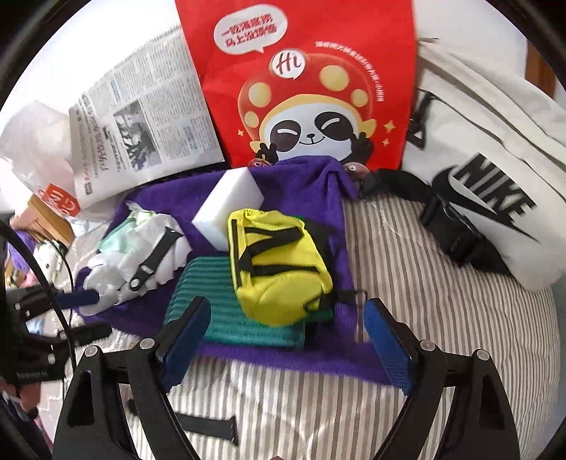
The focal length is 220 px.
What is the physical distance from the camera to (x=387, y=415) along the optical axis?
0.119 metres

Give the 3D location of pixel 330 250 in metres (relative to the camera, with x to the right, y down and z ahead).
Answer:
(0.033, 0.008, 0.165)

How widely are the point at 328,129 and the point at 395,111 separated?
0.078 meters

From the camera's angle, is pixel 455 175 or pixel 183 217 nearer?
pixel 455 175

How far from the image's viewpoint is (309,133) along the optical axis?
22.0 centimetres

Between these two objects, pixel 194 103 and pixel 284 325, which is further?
pixel 194 103

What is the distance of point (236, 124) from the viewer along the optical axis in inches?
8.82

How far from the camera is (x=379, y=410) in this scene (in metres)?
0.123

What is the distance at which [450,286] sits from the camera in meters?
0.171

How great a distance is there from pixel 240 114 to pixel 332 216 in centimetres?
15.3

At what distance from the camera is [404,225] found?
221 mm

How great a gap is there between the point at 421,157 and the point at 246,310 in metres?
0.234

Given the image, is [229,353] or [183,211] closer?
[229,353]

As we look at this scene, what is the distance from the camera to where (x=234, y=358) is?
0.140m

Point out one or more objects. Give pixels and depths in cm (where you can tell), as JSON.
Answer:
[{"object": "purple terry towel", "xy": [301, 183], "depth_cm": 25.1}, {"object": "white rectangular foam sponge block", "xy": [229, 205], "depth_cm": 20.0}, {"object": "white Nike bag", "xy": [495, 159]}, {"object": "striped grey-and-white bed cover", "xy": [423, 283], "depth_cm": 18.0}, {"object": "teal ribbed cloth", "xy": [211, 283], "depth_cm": 17.9}, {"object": "panda", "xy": [311, 89], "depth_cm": 18.0}]

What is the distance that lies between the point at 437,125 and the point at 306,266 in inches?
7.77

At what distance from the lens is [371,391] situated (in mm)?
134

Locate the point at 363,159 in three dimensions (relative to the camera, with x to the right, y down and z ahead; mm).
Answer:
(92, -97, 239)
